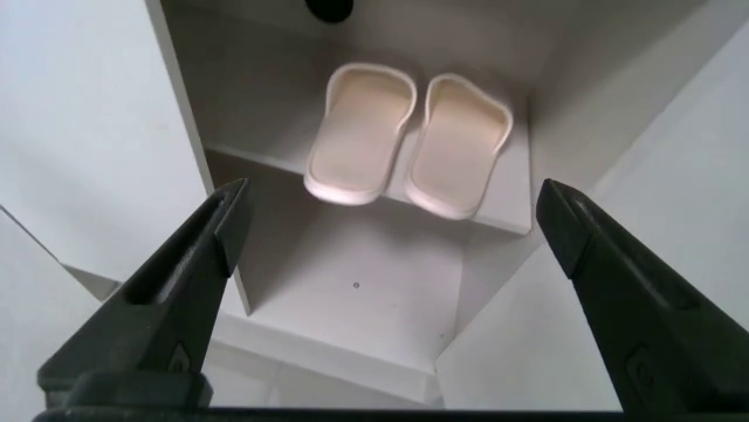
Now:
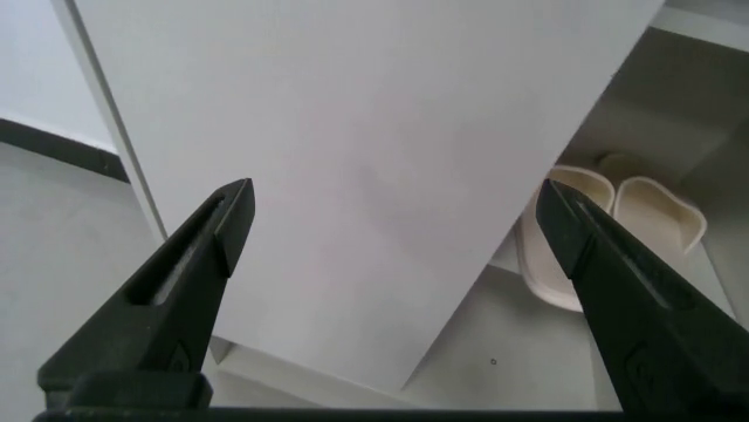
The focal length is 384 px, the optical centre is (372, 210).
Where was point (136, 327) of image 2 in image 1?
on the gripper
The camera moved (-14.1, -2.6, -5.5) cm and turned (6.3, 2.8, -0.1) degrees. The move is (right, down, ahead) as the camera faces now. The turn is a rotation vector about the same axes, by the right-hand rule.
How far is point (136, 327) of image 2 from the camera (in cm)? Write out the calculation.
Match in image 1: it moves with the camera, so can't triangulate
Depth ~ 6.7 cm
